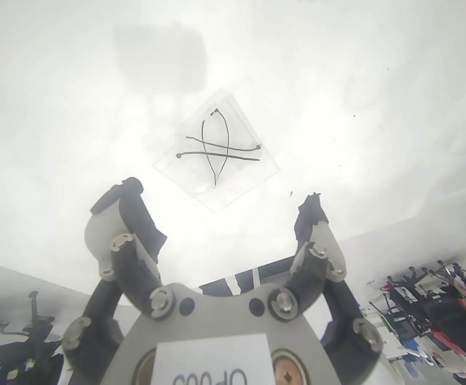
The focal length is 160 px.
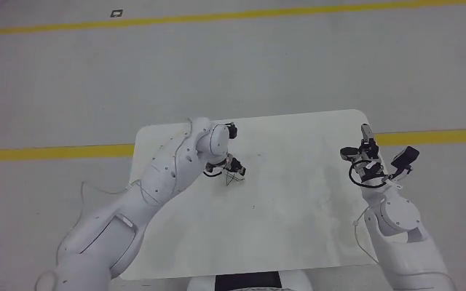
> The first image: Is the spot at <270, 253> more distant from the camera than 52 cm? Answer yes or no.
No.
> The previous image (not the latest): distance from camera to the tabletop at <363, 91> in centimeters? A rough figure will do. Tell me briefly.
About 18 cm.
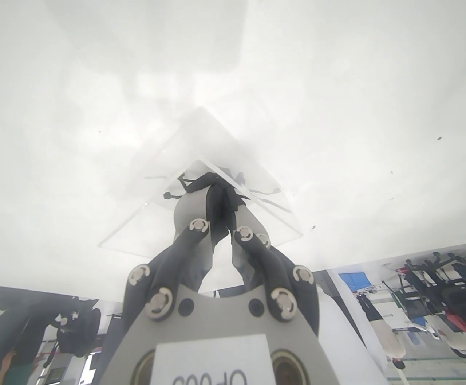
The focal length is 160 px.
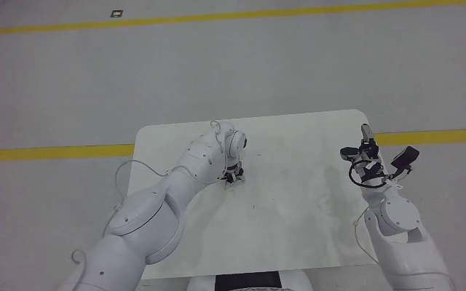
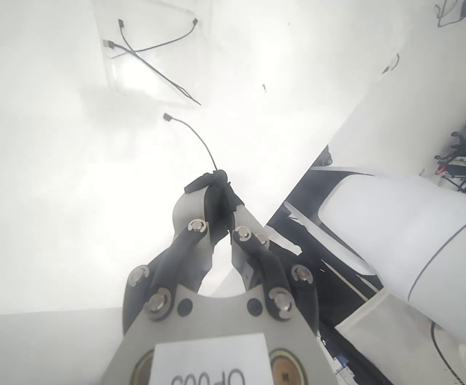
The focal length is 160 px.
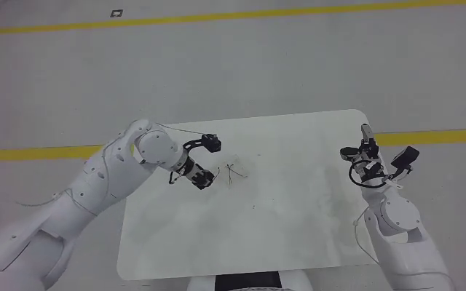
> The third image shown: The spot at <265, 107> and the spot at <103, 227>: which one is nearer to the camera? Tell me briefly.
I'd say the spot at <265, 107>.
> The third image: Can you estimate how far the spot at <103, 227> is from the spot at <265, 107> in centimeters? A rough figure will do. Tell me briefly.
Straight line: 18 cm.
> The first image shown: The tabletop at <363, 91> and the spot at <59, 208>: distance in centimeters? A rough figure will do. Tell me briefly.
The distance is about 40 cm.
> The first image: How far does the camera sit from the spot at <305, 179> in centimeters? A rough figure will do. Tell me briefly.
The spot at <305, 179> sits about 24 cm away.
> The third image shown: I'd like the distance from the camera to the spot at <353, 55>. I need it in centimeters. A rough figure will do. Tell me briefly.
Depth: 7 cm.
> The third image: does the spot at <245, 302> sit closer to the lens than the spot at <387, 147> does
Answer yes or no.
Yes.
